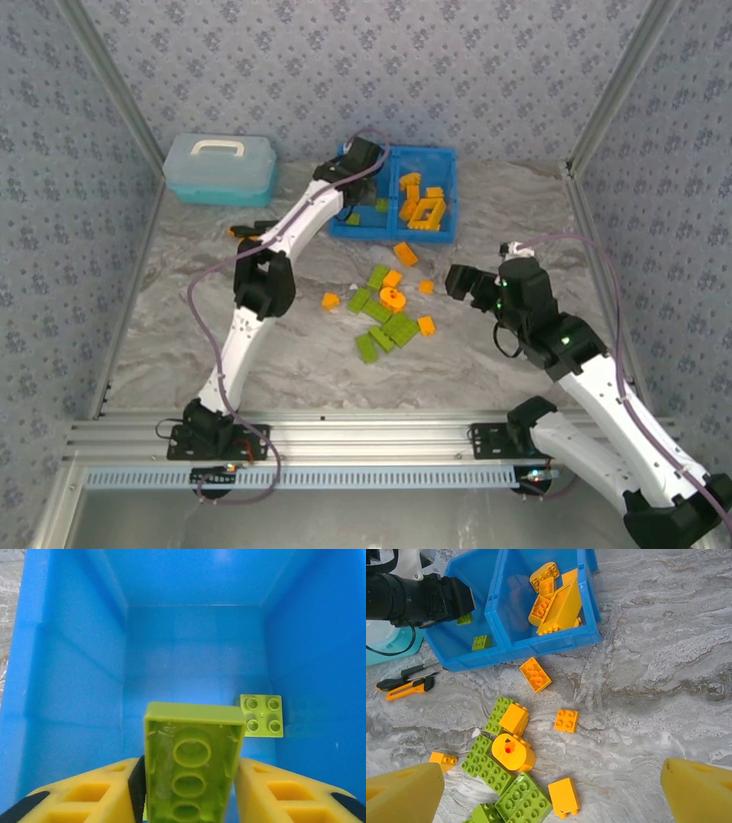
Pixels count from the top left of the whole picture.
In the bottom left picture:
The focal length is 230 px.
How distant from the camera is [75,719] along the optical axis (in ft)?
0.369

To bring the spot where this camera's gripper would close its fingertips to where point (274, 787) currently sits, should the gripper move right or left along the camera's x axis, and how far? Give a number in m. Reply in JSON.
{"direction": "right", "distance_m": 0.026}

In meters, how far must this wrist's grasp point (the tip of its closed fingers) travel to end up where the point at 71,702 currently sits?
0.065

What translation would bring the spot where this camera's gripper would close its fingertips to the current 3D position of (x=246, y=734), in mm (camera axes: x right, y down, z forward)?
(44, 0, 73)

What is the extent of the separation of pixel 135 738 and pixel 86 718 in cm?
6.5

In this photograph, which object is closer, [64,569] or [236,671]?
[64,569]

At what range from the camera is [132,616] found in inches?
8.00

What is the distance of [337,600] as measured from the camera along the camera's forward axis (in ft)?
0.354

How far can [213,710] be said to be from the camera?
0.077 metres

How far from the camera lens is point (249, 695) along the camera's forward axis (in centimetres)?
17.1

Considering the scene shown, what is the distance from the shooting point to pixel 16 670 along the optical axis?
8.2 cm

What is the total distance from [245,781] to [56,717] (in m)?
0.081

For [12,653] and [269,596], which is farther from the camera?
[269,596]

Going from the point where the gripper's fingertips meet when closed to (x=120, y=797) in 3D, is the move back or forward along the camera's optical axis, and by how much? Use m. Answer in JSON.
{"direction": "back", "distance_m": 0.031}

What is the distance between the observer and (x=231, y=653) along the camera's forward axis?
0.197 meters

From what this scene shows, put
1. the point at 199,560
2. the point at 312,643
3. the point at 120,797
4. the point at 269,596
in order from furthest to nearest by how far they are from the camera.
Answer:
the point at 269,596 → the point at 199,560 → the point at 312,643 → the point at 120,797

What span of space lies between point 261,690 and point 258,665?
0.86 inches

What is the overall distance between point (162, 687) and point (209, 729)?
0.119 meters

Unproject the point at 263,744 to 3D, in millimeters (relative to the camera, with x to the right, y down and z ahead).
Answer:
(63, 47, 181)

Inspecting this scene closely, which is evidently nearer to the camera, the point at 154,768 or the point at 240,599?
the point at 154,768

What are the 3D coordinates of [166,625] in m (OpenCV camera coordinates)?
(-0.018, -0.055, 0.203)

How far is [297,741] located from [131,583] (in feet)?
0.547

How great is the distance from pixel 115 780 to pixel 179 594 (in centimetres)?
16.4

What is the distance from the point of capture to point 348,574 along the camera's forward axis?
10.1 centimetres

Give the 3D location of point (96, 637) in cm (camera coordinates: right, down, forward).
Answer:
(-5.6, -3.1, 14.0)

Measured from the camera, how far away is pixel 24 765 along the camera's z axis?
77 mm

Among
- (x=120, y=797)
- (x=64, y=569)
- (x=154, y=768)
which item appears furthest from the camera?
(x=64, y=569)
